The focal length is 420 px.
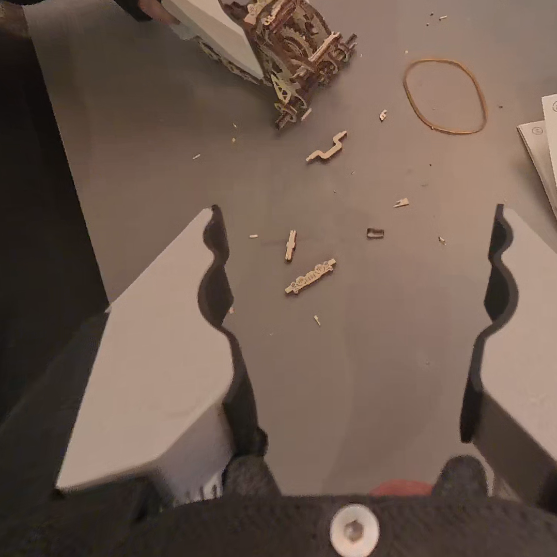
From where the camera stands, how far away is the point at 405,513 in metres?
0.052

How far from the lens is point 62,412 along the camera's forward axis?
0.077 meters

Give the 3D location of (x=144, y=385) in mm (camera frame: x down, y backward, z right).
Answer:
(18, -79, -21)

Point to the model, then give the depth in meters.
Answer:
(293, 49), 0.252 meters

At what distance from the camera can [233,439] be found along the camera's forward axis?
0.078 m

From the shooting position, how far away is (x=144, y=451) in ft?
0.226

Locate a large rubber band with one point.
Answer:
[445,96]

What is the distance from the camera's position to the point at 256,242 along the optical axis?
253 mm

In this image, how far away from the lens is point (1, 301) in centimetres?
27.4

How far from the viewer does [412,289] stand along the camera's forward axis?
222mm

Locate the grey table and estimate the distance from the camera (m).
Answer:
(401, 366), 0.212 m

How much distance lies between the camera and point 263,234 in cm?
25.4
